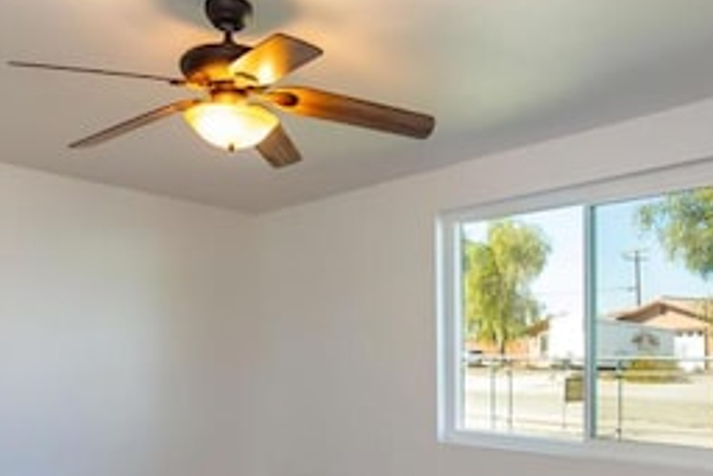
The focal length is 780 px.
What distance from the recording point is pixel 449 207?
443cm

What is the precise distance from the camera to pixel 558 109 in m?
3.45

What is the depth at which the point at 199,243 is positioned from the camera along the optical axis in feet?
18.5

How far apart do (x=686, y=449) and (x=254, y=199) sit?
326 centimetres

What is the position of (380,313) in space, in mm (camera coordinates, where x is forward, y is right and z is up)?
(4821, 160, -486)

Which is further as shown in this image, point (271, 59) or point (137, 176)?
point (137, 176)

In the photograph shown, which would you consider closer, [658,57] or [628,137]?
[658,57]

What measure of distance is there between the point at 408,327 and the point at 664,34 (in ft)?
7.79

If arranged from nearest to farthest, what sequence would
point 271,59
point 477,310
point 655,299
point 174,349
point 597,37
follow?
1. point 271,59
2. point 597,37
3. point 655,299
4. point 477,310
5. point 174,349

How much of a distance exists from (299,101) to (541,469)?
2.23 metres

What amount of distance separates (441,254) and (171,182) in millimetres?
1793

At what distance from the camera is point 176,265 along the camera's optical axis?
5517mm

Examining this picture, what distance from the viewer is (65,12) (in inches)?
108

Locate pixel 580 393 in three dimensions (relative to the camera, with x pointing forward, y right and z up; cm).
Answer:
(373, 112, -78)

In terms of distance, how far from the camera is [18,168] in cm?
493

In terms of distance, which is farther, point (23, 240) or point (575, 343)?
point (23, 240)

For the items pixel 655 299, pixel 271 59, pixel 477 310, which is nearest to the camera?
pixel 271 59

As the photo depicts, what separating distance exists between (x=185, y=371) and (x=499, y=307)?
7.75 feet

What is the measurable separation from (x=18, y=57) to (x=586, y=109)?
2265 mm

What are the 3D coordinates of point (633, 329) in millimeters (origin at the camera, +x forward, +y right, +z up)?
(3544, 1301, -436)

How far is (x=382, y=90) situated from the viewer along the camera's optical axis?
3294 millimetres

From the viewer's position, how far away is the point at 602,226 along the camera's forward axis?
12.4 feet

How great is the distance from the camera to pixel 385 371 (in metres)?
4.72
